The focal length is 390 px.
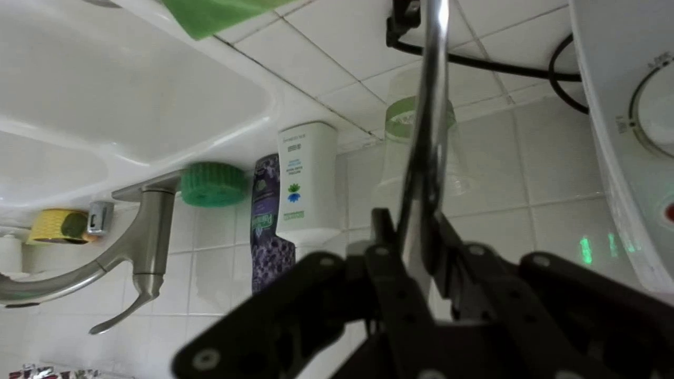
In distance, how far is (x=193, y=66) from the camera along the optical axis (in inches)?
22.07

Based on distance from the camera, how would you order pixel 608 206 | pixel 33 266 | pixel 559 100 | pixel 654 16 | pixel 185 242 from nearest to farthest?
pixel 654 16 → pixel 608 206 → pixel 559 100 → pixel 185 242 → pixel 33 266

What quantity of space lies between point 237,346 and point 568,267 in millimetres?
97

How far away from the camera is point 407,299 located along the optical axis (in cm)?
9.4

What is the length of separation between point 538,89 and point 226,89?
0.369 m

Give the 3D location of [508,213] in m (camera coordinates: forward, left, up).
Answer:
(0.411, -0.182, -0.025)

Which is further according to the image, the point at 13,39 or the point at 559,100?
the point at 13,39

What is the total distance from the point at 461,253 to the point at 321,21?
0.766 ft

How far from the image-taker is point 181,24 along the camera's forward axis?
27.3 centimetres

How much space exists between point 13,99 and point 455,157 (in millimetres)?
573

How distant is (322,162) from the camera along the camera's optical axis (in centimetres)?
46.2

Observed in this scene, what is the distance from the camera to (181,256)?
705mm

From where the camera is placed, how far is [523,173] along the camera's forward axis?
411mm

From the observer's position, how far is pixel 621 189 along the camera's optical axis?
0.490ft

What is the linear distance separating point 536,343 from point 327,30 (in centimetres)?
28.1

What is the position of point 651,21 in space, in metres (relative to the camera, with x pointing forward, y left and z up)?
(0.145, -0.118, 0.063)

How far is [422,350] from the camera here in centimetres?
7.5

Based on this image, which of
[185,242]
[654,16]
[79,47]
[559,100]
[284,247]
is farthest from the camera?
[185,242]

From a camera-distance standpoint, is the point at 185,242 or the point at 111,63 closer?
the point at 111,63

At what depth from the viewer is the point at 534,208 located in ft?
1.306

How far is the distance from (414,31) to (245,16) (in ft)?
0.426

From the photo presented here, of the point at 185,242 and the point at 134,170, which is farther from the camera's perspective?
the point at 185,242

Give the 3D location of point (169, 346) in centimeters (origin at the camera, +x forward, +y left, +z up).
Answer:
(67.4, 29.4, -27.4)
